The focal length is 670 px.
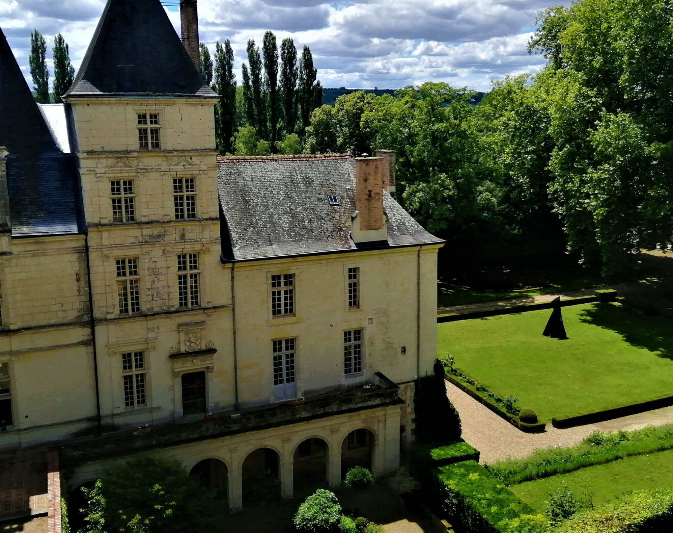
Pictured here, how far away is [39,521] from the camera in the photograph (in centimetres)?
2209

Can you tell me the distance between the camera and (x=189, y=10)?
29250 millimetres

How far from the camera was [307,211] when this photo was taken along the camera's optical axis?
31.3m

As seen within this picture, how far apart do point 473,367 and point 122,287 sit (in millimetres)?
22507

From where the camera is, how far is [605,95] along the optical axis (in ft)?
168

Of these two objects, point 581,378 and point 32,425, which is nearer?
point 32,425

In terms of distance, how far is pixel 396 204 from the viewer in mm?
33956

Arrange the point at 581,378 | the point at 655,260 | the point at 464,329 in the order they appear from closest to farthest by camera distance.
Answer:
the point at 581,378 < the point at 464,329 < the point at 655,260

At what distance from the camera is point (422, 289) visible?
32394 millimetres

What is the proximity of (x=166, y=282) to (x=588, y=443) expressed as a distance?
70.1ft

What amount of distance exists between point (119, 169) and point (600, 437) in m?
25.4

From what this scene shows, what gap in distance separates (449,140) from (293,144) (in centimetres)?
2364

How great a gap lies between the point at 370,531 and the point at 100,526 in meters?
9.88

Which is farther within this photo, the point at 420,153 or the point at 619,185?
the point at 420,153

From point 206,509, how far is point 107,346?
7.81 metres

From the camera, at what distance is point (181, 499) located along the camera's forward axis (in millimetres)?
23301

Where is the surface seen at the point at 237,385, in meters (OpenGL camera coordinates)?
(-4.30, -5.15, -29.77)

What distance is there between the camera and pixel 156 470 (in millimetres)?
23741

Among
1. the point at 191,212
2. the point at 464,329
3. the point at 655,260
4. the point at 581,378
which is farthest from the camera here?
the point at 655,260

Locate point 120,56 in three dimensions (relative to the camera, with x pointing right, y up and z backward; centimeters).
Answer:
(-836, 814, -2621)

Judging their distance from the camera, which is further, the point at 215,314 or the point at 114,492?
the point at 215,314

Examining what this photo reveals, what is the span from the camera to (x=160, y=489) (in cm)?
2297

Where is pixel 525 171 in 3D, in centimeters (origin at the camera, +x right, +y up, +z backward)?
(1742, 871, -6088)
